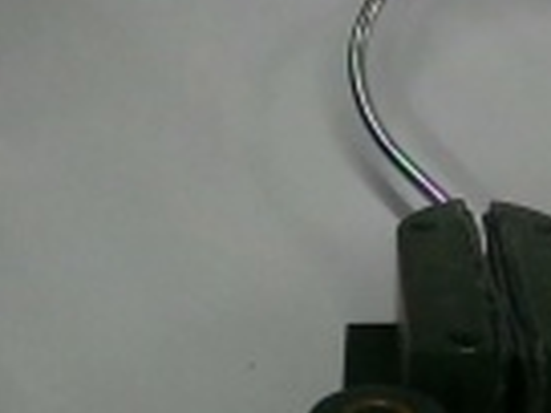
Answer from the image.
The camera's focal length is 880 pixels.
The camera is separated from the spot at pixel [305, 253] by 12.7 centimetres.
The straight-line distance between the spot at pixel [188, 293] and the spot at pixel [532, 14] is 6.7 centimetres.
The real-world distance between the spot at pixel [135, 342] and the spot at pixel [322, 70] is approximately 5.0 centimetres.
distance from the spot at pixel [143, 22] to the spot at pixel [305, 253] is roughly 5.1 centimetres
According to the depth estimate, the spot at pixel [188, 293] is 12.9 centimetres from the camera.
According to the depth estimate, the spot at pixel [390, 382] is 7.9 centimetres from the camera.
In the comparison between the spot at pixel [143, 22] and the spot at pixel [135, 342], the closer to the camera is the spot at pixel [135, 342].
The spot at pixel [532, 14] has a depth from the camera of 13.3 centimetres.
